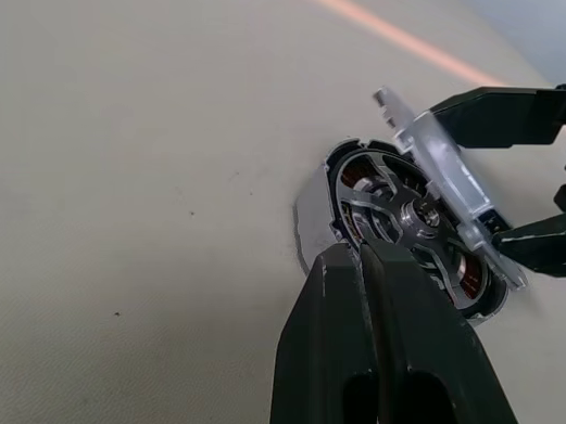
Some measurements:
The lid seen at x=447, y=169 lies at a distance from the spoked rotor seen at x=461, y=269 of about 1.6 inches.
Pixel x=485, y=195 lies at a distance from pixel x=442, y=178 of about 0.7 inches.
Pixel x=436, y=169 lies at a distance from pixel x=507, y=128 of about 2.8 inches.
